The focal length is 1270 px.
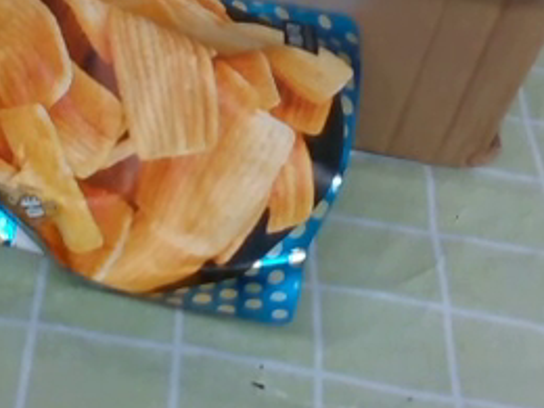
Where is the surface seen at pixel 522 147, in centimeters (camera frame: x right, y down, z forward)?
(10.3, -2.3, 54.3)

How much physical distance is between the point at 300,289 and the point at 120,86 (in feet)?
0.296

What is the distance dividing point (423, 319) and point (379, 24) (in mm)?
108

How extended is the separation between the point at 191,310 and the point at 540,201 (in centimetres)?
16.3

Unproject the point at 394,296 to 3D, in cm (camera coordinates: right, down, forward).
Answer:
(4.4, 3.3, 46.3)

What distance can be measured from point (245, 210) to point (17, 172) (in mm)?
75

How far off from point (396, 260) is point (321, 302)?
1.56 inches

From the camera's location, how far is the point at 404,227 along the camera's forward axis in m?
0.490

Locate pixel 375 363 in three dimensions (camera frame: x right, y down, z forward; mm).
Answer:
(35, 54, 438)

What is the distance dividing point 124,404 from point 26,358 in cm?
3.5

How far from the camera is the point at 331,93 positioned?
42.8 cm

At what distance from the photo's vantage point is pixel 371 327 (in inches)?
17.68

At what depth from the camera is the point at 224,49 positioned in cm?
42.3

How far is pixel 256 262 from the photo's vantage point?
1.377 ft

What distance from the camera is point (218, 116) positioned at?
1.352ft

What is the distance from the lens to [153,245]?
411mm

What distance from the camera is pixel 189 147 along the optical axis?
41.1 centimetres

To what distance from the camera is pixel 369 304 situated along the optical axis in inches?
17.99
